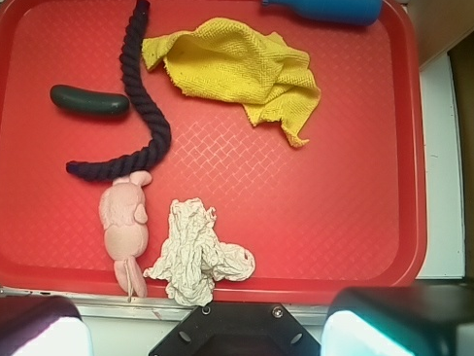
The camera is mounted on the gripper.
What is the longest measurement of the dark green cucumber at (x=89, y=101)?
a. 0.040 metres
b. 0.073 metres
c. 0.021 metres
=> b
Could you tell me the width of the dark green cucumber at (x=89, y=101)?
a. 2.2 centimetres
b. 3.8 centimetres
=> a
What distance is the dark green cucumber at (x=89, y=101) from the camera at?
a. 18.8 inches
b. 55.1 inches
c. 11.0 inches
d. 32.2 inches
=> c
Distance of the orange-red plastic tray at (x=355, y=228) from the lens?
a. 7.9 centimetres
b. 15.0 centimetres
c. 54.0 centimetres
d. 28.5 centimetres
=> d
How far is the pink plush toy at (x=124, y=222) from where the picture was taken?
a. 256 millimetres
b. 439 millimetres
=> a
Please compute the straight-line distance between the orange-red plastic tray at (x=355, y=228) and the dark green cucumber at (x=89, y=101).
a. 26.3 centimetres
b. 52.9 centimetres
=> a
